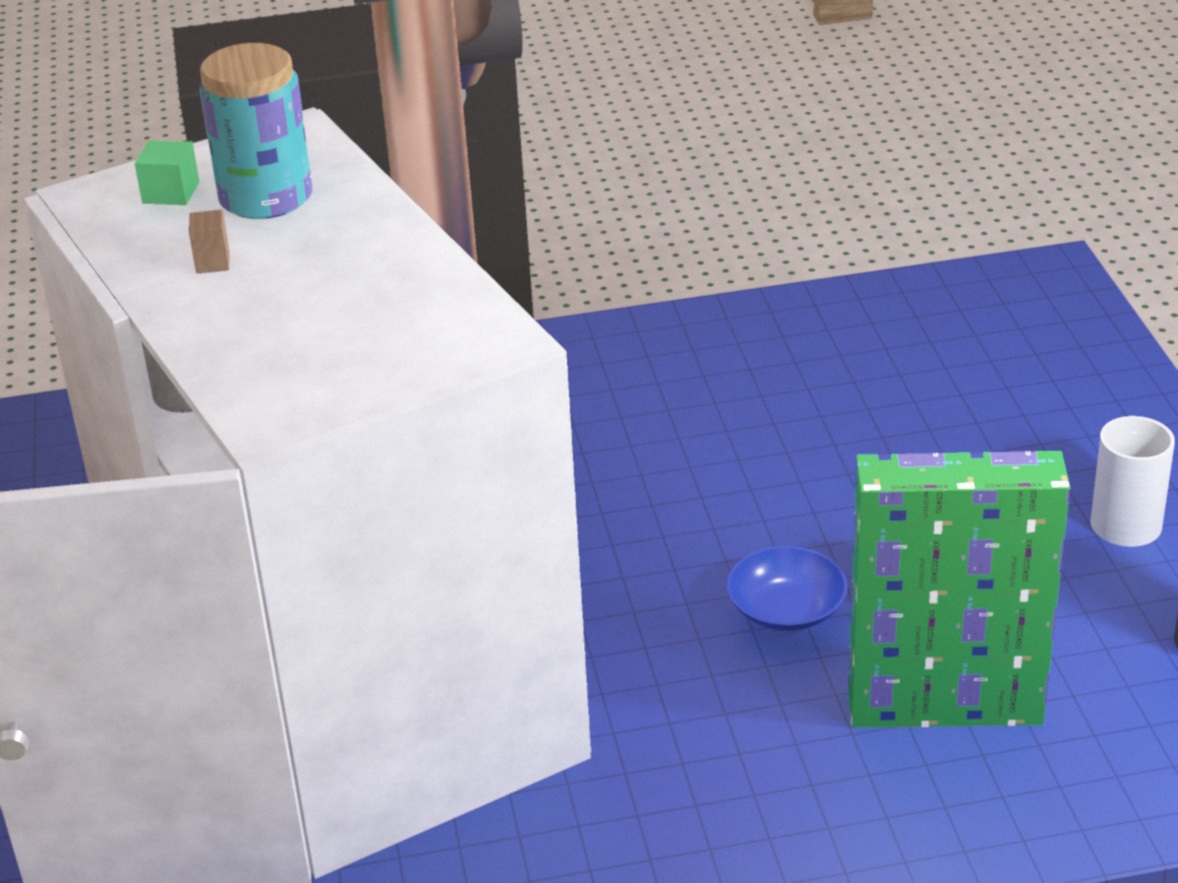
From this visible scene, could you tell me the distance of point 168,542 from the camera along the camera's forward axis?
1.705m

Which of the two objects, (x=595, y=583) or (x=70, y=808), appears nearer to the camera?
(x=70, y=808)

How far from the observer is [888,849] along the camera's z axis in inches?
77.06

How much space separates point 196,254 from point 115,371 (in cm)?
12.6

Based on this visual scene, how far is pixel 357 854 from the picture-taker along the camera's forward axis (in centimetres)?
197.1

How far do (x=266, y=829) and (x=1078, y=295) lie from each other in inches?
49.19

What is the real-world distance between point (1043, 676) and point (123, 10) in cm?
372.6

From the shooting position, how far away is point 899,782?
2021 millimetres

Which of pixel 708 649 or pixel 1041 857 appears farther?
pixel 708 649

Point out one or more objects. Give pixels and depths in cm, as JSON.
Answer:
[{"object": "mug", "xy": [1132, 481], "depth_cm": 222.2}, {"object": "jar", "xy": [255, 130], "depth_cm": 192.0}]

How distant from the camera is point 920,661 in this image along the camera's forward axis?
2.026 meters

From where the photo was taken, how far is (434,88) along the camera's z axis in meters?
2.054

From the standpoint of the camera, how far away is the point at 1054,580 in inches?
77.27

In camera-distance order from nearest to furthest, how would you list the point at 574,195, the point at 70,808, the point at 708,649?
the point at 70,808, the point at 708,649, the point at 574,195

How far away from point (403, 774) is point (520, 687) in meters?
0.129

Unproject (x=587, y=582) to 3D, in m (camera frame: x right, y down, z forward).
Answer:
(-0.002, 0.145, 2.265)

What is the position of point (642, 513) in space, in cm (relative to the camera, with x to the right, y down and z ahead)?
(5.7, 7.7, 235.1)

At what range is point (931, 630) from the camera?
2.002 metres
